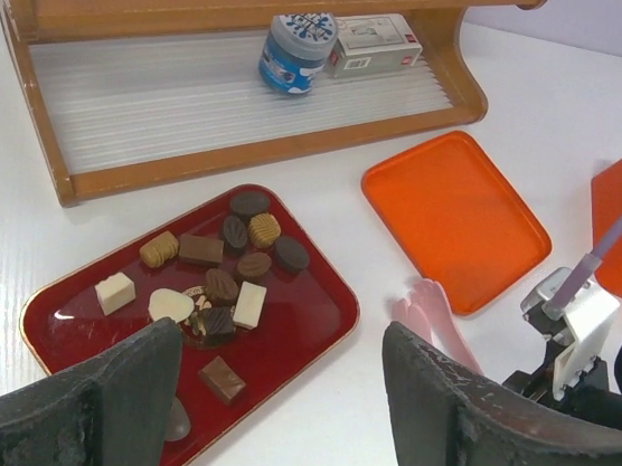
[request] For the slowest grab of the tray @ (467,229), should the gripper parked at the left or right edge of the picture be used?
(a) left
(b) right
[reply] a
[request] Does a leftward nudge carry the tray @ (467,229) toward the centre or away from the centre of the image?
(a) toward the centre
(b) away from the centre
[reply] a
